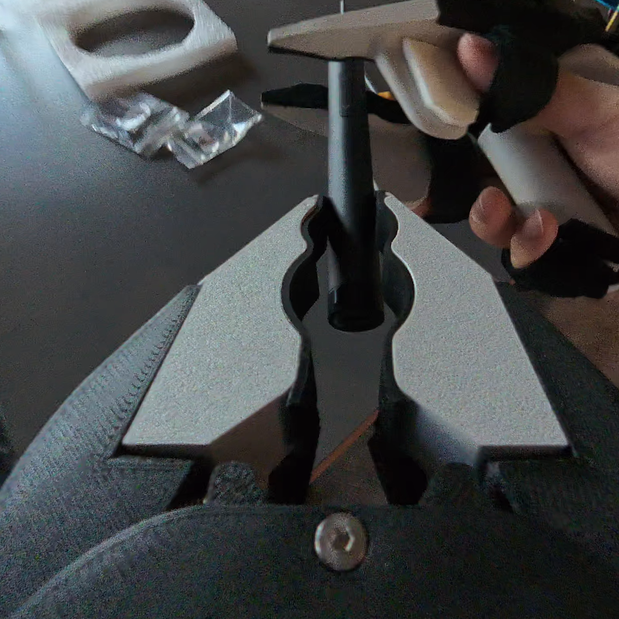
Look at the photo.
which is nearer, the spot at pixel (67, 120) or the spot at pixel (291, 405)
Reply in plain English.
The spot at pixel (291, 405) is nearer the lens.
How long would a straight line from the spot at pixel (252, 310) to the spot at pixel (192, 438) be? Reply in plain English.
Roughly 2.8 centimeters in a straight line.
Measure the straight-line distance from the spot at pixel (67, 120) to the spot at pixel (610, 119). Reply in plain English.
approx 31.8 centimeters
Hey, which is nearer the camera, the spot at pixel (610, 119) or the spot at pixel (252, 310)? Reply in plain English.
The spot at pixel (252, 310) is nearer.
